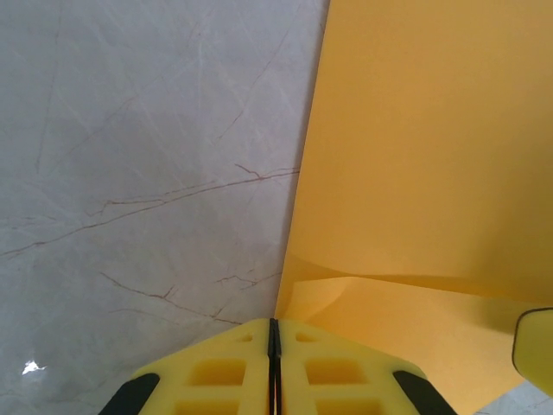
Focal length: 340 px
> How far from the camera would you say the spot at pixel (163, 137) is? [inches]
The spot at pixel (163, 137) sits about 3.2 inches away.
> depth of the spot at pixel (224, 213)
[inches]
That's 3.5 inches.
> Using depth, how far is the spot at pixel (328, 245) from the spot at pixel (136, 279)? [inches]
Close to 2.1 inches.
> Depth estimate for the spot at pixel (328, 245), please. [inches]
Somewhere near 4.0 inches.
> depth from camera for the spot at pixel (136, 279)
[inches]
3.3 inches, roughly.
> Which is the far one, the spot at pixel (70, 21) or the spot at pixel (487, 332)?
The farther one is the spot at pixel (487, 332).
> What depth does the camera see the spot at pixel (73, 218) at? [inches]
Around 3.0 inches.
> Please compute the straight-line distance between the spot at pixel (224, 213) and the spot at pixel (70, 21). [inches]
Straight line: 2.1 inches.
